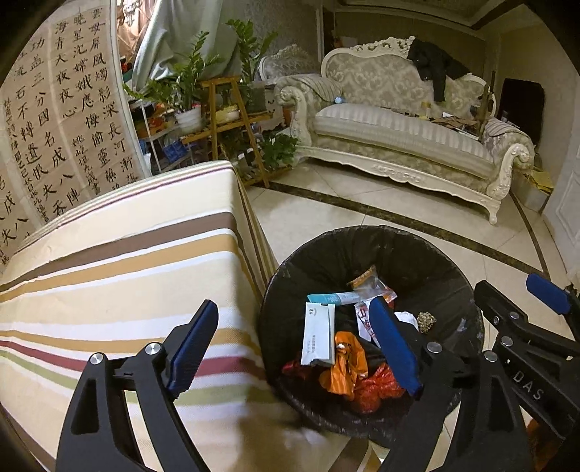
<question>More than 140 cm between the camera and the wooden plant stand at x=232, y=123? Write 1 for yes and 0 for no.</question>
<answer>0</answer>
<question>Camera-to-cream sofa at x=399, y=134 range in centimeters? No need to be exact. Just the number.</question>
<answer>111</answer>
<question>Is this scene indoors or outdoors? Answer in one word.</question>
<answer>Indoors</answer>
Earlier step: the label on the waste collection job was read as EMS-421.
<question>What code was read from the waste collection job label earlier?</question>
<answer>The code read from the label was EMS-421.</answer>
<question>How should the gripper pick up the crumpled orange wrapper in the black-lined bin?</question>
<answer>Pinch a raised fold of it gently and lift straight up, without catching the black liner.</answer>
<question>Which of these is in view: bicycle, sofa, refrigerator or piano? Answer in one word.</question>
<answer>Sofa</answer>
<question>From where the camera is, is the striped table at x=109, y=276 the more distant one compared to the point at x=248, y=425? Write 1 for yes and 0 for no.</question>
<answer>1</answer>
<question>From the camera, how far is the orange bag at x=344, y=367 in centimeters? No need to be exact. Just the number.</question>
<answer>20</answer>
